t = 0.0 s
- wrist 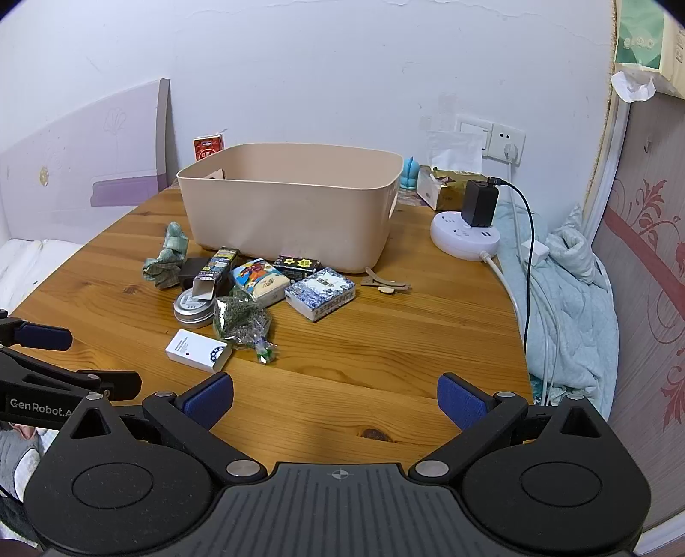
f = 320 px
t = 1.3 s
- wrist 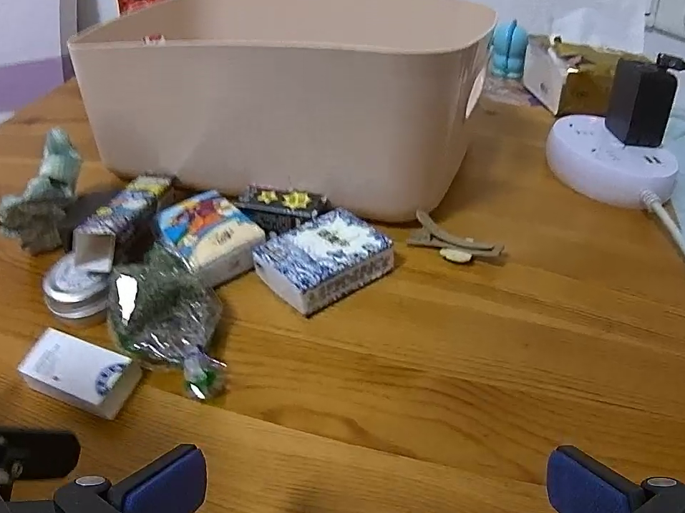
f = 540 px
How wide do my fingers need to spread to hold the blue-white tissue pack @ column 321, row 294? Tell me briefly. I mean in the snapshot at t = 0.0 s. Approximately 0.065m.
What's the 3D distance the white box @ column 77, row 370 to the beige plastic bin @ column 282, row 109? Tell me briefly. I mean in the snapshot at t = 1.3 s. 0.178m
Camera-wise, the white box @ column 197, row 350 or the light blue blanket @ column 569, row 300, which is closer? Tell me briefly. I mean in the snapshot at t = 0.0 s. Going with the white box.
